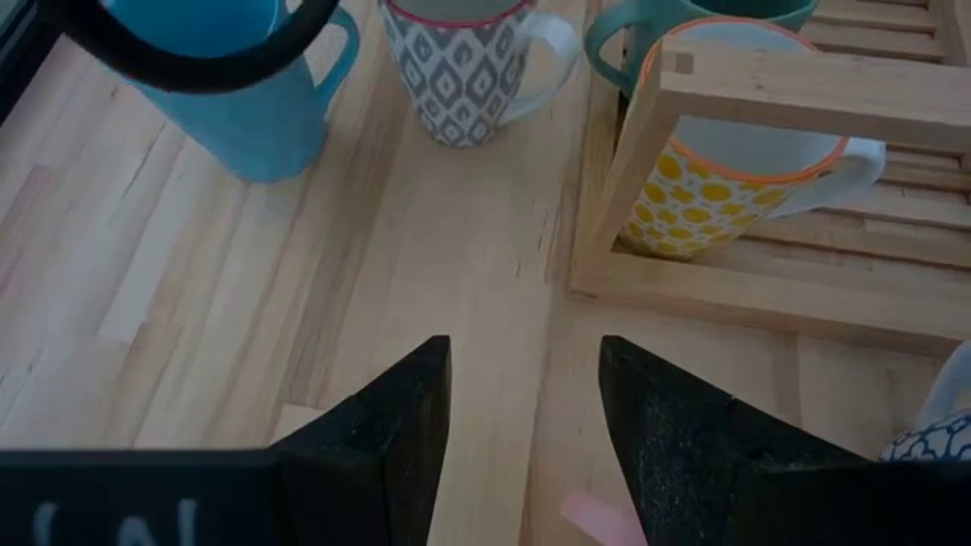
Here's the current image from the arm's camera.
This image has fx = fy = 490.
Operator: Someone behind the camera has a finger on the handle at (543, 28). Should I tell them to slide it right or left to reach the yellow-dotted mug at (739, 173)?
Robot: right
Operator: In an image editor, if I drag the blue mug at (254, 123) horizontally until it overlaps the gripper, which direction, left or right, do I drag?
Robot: right
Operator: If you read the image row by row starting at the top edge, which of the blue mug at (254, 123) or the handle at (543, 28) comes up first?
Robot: the handle
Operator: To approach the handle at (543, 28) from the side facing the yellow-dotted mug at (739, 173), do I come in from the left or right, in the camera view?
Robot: right
